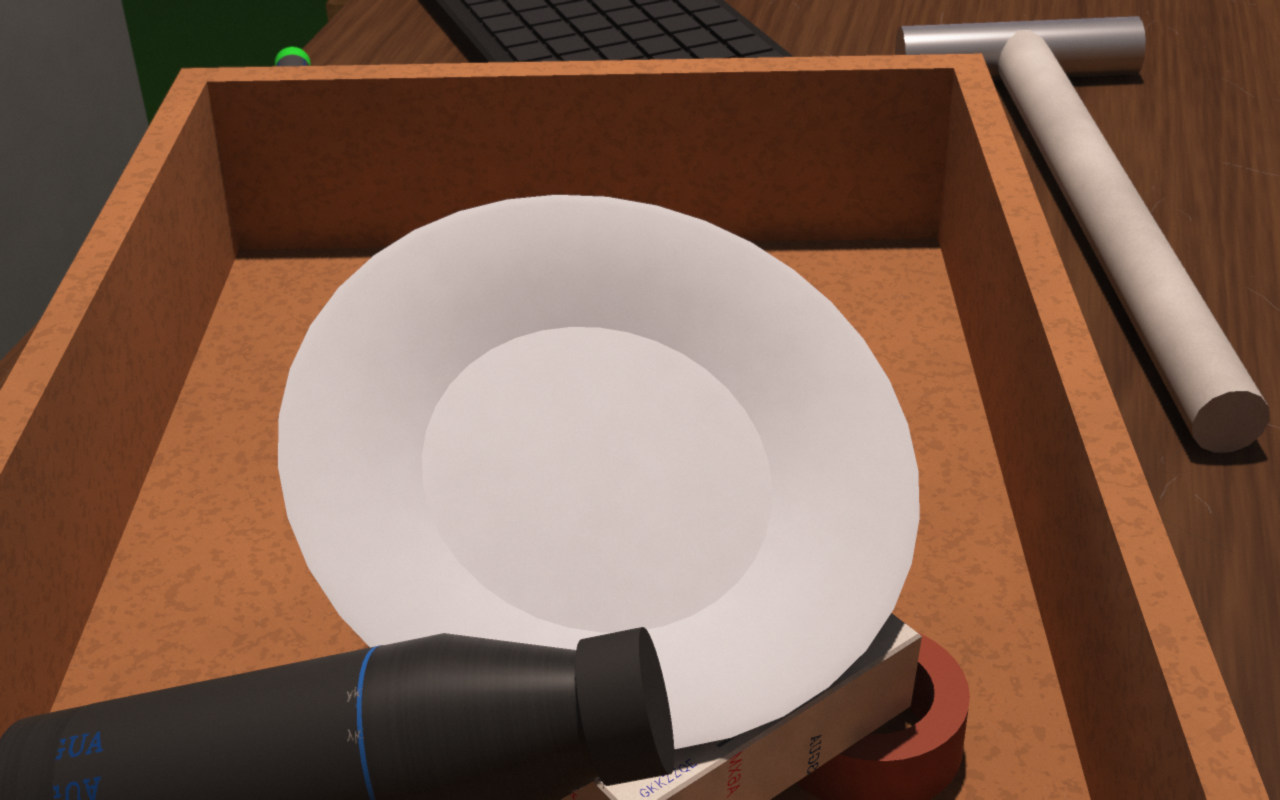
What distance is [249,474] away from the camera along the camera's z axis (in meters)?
0.53

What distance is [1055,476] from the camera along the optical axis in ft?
1.48

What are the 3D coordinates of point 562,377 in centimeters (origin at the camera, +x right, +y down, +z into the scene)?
(-2.0, -0.6, 43.1)

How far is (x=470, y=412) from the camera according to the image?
0.42 meters

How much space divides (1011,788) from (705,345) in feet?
0.46

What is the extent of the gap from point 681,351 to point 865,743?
113mm

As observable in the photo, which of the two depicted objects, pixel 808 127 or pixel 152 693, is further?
pixel 808 127

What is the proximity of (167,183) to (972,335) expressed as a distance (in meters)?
0.28

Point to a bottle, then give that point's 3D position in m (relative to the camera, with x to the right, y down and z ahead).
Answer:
[367, 728], at (-0.053, 0.064, 0.321)

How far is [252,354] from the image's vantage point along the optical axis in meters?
0.59

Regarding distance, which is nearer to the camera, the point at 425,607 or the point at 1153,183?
the point at 425,607

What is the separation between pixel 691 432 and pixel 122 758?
16.6cm

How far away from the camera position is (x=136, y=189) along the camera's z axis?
0.54m

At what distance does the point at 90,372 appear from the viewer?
1.590 feet

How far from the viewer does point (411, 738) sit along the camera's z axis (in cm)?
31.9

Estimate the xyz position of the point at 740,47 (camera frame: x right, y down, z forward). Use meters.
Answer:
(0.047, -0.164, 0.764)

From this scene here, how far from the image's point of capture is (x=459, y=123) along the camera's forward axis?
24.35 inches

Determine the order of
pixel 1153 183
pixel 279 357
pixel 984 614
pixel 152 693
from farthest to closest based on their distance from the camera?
pixel 1153 183
pixel 279 357
pixel 984 614
pixel 152 693
